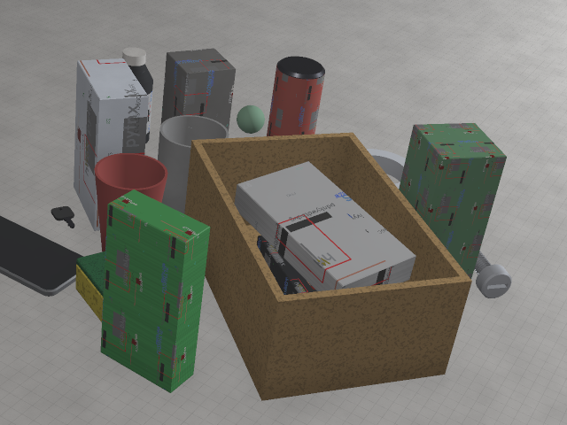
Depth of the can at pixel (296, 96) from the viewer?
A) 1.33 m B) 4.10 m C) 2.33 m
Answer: A
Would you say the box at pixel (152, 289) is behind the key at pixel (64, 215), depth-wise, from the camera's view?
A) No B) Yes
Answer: A
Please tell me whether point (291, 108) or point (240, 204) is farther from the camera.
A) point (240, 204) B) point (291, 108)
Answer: B
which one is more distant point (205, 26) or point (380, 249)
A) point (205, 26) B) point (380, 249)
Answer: A
